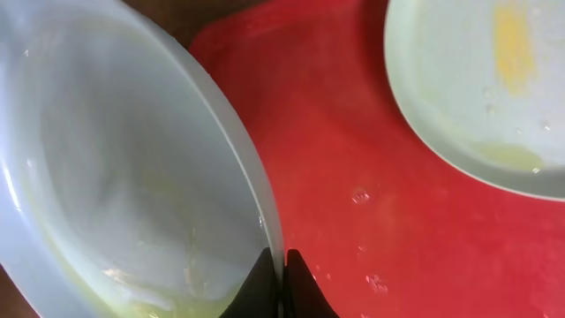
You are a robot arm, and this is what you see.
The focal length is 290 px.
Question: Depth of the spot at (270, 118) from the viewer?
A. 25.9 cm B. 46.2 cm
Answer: A

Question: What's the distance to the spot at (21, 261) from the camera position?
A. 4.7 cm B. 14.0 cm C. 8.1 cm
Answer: B

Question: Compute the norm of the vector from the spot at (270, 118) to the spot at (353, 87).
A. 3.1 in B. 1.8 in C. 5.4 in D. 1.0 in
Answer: A

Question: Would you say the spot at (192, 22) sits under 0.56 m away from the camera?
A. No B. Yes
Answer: B

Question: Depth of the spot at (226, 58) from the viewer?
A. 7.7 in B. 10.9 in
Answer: B

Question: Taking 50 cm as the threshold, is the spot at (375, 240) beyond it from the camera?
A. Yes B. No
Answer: B

